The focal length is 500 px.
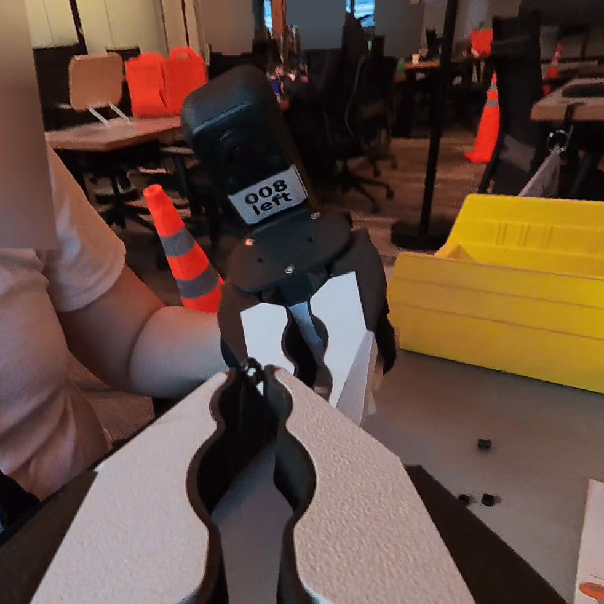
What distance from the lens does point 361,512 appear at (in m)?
0.080

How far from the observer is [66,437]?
0.396 m

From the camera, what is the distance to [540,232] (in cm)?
59.6

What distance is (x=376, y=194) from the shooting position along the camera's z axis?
413.6 centimetres

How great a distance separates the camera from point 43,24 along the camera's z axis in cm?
493.0

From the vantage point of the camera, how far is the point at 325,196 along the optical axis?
406.0 centimetres

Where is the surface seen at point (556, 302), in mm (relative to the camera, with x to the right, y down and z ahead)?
(194, 9, 415)

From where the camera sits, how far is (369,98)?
3.677 meters

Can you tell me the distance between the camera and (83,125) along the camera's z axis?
2.957 meters

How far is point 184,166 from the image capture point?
2.538 m
